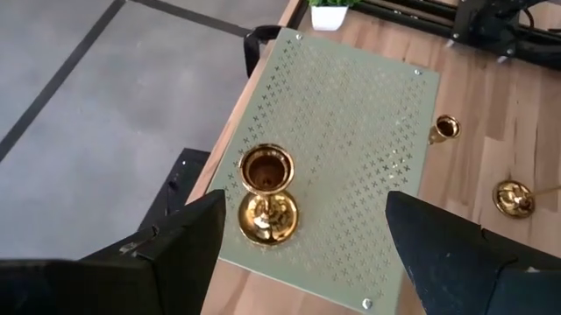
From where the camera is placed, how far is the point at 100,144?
4.484ft

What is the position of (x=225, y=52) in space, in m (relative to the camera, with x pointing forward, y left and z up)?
(1.581, 0.316, 0.601)

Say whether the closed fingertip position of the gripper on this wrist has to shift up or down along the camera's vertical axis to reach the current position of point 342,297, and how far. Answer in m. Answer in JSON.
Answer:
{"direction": "down", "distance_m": 0.120}

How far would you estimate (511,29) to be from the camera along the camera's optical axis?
55.0cm

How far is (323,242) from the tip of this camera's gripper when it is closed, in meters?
0.210

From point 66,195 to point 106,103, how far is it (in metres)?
0.493

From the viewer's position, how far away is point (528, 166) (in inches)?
19.56

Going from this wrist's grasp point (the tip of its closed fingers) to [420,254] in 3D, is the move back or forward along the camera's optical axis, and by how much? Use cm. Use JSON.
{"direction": "back", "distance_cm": 2.5}

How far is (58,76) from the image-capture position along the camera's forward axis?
1.526 m

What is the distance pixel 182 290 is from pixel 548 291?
76 millimetres

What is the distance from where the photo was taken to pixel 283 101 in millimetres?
365

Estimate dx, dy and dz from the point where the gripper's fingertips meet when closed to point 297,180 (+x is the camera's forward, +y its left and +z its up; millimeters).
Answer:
(218, -7, -4)

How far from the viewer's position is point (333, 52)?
39.2 cm

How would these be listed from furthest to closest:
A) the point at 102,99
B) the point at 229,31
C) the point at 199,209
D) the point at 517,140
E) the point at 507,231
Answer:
1. the point at 229,31
2. the point at 102,99
3. the point at 517,140
4. the point at 507,231
5. the point at 199,209

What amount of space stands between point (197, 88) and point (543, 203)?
1.420 meters

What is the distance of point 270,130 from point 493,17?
0.518 metres

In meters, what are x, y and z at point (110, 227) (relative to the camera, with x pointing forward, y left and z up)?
(1.219, 0.742, -0.289)

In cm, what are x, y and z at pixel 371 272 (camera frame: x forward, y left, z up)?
(29.5, -9.3, -11.7)

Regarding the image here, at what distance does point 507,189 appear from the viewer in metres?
0.480

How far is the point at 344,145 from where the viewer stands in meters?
0.344

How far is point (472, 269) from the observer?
65 millimetres

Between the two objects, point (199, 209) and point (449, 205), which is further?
point (449, 205)

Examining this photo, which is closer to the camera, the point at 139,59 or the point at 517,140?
the point at 517,140

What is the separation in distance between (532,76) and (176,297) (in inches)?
29.56

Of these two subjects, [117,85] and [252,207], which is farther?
[117,85]

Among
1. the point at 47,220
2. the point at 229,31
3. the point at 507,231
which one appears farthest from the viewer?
the point at 229,31

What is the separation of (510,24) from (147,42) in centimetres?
167.1
